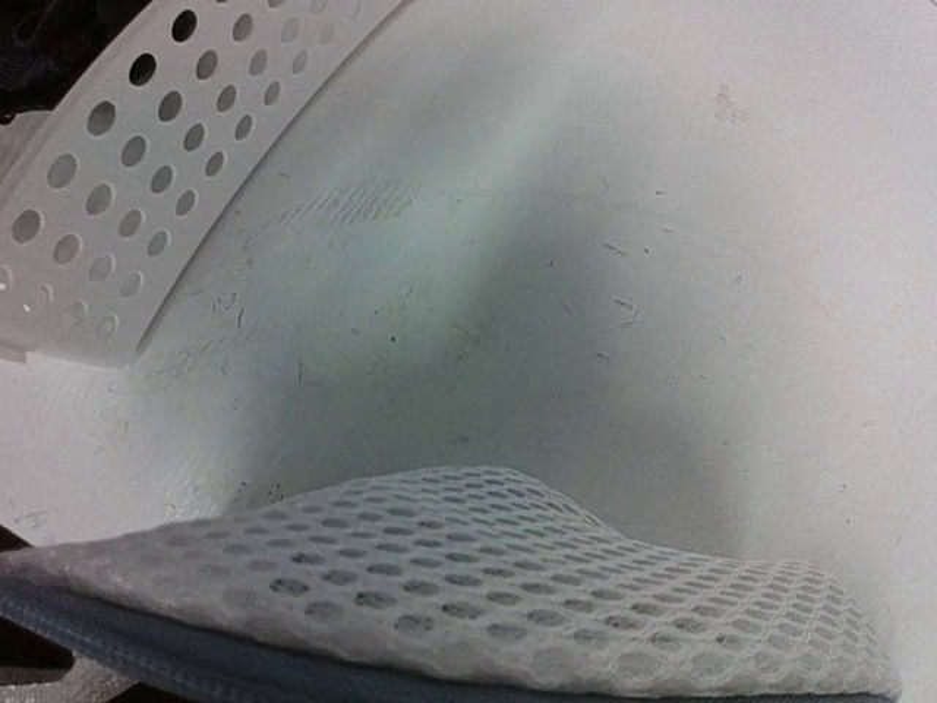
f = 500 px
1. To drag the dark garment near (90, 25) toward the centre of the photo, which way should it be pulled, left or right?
right
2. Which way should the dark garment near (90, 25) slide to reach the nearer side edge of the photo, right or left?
left
